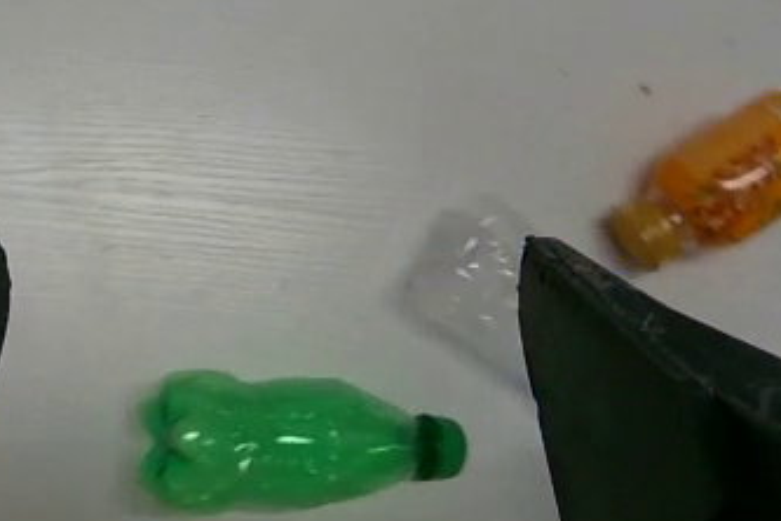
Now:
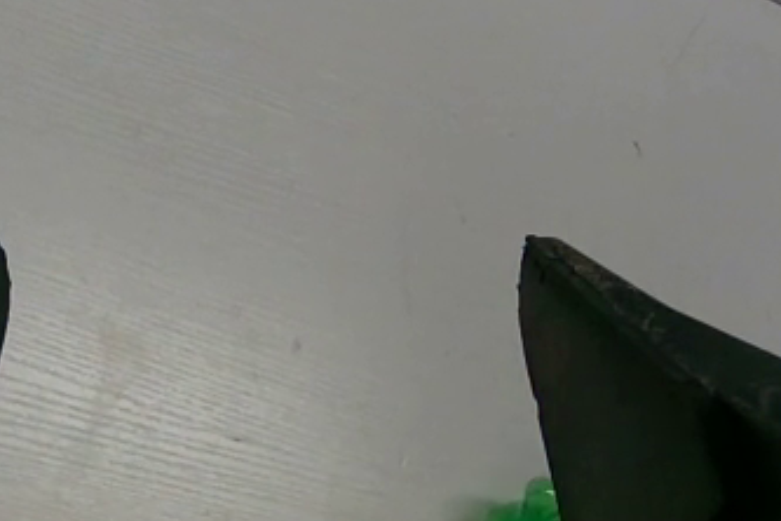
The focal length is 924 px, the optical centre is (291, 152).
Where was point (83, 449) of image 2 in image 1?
out of view
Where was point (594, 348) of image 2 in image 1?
on the gripper
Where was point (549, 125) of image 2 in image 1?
out of view
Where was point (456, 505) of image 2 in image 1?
[127, 394]
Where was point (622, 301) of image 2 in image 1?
on the gripper
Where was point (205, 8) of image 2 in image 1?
out of view
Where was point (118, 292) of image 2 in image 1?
out of view
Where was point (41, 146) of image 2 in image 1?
out of view
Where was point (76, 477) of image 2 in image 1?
out of view
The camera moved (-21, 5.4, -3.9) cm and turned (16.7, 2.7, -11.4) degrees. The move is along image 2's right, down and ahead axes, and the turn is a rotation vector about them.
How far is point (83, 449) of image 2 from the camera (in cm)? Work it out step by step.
Match in image 1: out of view, so can't triangulate
Estimated depth ~ 38.0 cm
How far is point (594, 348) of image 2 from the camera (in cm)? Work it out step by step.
Match in image 1: it moves with the camera, so can't triangulate
Estimated depth ~ 11.1 cm
